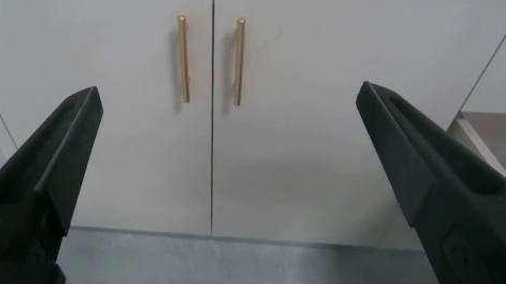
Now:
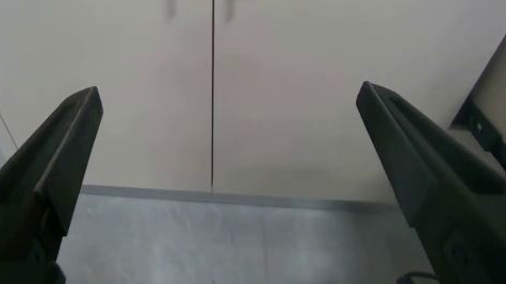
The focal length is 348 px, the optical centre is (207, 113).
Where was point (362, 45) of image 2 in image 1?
[335, 132]
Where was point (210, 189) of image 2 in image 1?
[209, 232]
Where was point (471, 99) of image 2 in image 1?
hidden
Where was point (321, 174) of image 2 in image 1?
[305, 222]
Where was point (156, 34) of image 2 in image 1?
[165, 121]
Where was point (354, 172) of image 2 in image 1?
[333, 222]
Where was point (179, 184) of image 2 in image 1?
[183, 227]
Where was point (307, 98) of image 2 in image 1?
[291, 168]
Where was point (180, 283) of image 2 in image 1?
out of view
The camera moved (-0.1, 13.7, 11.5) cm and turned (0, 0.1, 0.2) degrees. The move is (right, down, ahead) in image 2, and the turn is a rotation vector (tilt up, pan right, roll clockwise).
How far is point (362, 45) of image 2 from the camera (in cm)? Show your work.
In image 1: (335, 132)
Lens distortion: small
Without the rotation = (335, 132) rotated by (0, -0.1, -0.2) degrees = (334, 132)
Parallax in y = 132 - 45 = 87 px
Pixels from centre = 132 - 113 = 19 px
Depth = (focal length * move down - pixels from centre * move ahead) / parallax = (348 * 13.7 - 19 * 11.5) / 87 = (4767.6 - 218.5) / 87 = 4549.1 / 87 = 52.3 cm
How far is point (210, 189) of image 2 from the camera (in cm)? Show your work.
In image 1: (209, 232)
Lens distortion: small
Without the rotation = (209, 232) rotated by (0, -0.1, -0.2) degrees = (209, 232)
Parallax in y = 232 - 189 = 43 px
Pixels from centre = 232 - 113 = 119 px
Depth = (focal length * move down - pixels from centre * move ahead) / parallax = (348 * 13.7 - 119 * 11.5) / 43 = (4767.6 - 1368.5) / 43 = 3399.1 / 43 = 79.0 cm
